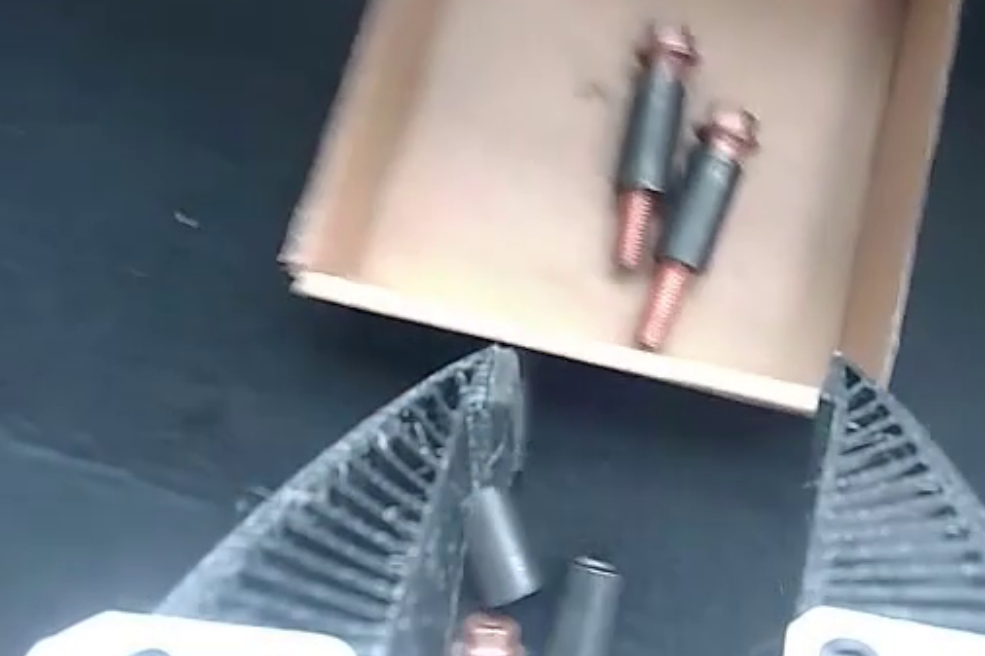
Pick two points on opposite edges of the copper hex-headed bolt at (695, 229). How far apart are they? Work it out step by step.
Real span ≈ 1.6 cm
Opposite edges: (667, 220), (717, 236)
Apparent span = √((717 - 667)² + (236 - 220)²) = 52 px
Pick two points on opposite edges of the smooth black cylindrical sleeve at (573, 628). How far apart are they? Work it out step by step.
Real span ≈ 1.6 cm
Opposite edges: (555, 624), (609, 638)
Apparent span = √((609 - 555)² + (638 - 624)²) = 56 px
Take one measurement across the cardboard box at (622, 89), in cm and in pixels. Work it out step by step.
Real span ≈ 16.3 cm
Opposite edges: (363, 28), (930, 162)
Apparent span = √((930 - 363)² + (162 - 28)²) = 583 px
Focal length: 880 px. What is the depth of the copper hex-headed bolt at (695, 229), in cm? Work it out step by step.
Depth = focal length × real span / apparent span = 880 × 1.6 / 52 = 27.1 cm
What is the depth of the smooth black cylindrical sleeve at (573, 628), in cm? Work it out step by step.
Depth = focal length × real span / apparent span = 880 × 1.6 / 56 = 25.1 cm
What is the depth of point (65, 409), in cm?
27.4
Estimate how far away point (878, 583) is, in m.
0.085
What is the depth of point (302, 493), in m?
0.096
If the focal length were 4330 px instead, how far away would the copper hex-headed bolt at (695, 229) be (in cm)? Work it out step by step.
Depth = focal length × real span / apparent span = 4330 × 1.6 / 52 = 133.2 cm
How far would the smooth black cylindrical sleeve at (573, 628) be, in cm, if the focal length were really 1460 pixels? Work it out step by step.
Depth = focal length × real span / apparent span = 1460 × 1.6 / 56 = 41.7 cm
